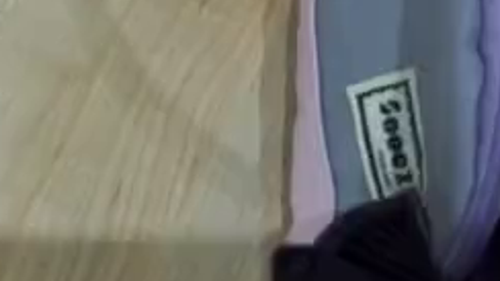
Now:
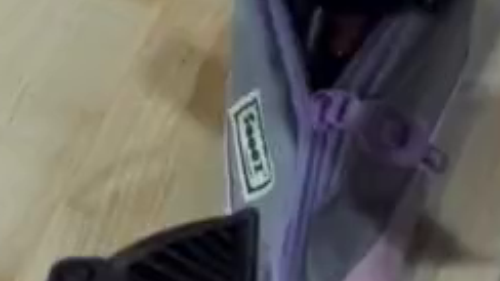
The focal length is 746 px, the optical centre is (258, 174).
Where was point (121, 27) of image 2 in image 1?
out of view
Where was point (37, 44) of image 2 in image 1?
out of view
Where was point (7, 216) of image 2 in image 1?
out of view
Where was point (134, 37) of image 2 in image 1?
out of view
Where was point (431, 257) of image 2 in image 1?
out of view
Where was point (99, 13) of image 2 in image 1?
out of view
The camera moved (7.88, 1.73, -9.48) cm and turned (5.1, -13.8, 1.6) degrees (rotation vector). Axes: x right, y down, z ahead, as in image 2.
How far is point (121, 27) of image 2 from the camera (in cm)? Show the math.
Same point in image 1: out of view, so can't triangulate
Estimated depth: about 36.8 cm
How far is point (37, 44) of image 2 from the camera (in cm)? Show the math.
Same point in image 1: out of view, so can't triangulate
Estimated depth: about 36.7 cm
